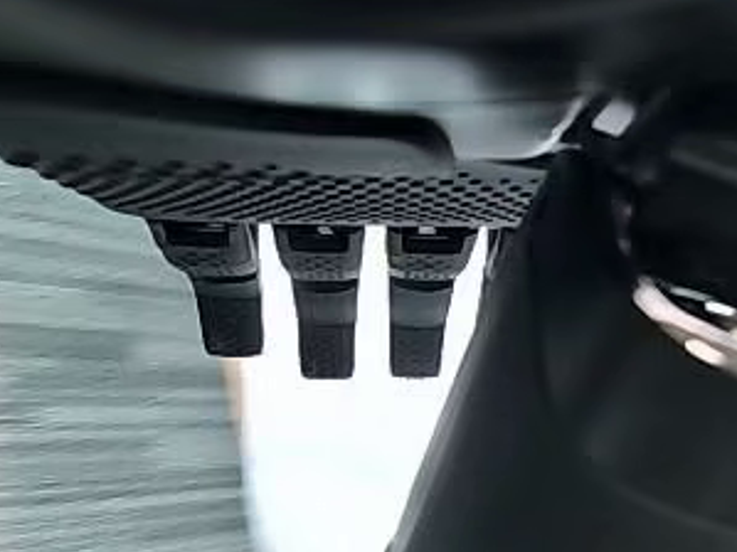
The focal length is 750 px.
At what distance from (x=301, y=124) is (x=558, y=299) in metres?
0.025

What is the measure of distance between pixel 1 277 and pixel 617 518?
27.19 inches

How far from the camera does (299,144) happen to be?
2.58 inches

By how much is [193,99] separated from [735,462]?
0.159ft

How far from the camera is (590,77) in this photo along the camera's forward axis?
0.053m

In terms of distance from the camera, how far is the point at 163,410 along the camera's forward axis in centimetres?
70.0

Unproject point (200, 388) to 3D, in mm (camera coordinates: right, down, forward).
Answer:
(-165, 112, 733)

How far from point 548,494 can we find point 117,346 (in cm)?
68.8

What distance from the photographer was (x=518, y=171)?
2.72 inches

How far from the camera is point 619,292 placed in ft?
0.180

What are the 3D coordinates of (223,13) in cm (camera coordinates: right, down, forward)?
(-0.9, -1.6, 5.0)

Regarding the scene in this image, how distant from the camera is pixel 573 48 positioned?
0.050m

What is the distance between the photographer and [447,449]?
0.065m

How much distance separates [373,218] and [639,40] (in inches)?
1.85

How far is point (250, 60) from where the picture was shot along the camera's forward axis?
0.053m

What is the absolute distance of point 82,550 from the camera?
0.602m

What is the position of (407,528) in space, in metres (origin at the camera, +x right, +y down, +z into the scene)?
(0.004, 0.024, 0.069)
